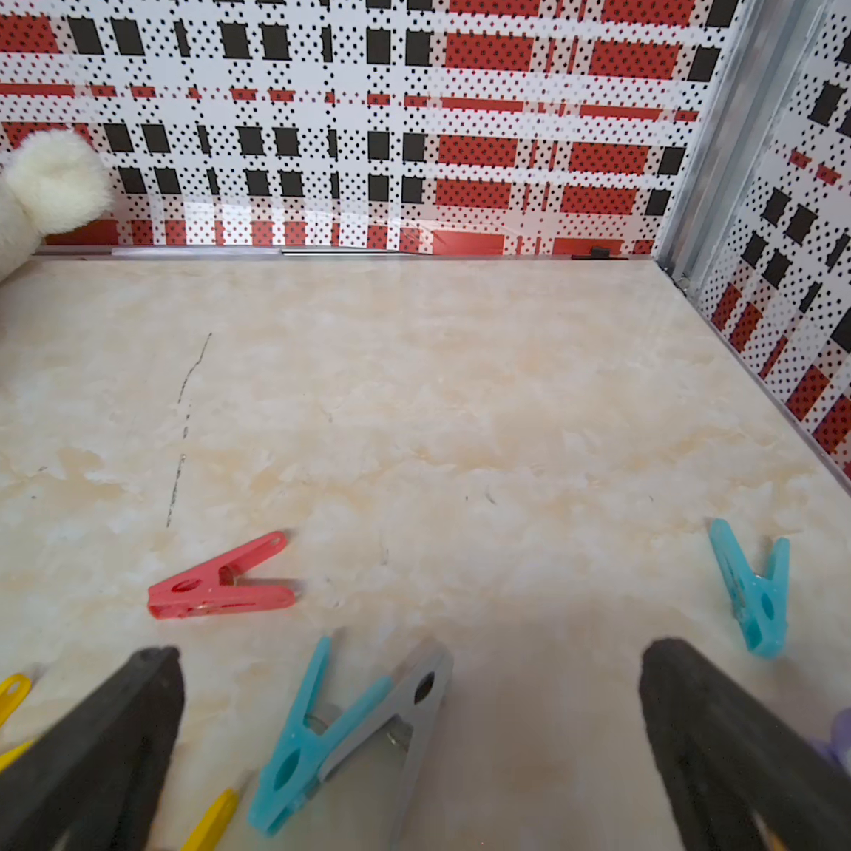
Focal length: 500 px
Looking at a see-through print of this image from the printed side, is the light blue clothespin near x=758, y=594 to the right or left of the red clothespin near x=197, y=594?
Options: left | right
right
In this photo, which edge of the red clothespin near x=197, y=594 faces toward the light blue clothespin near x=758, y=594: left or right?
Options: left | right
right
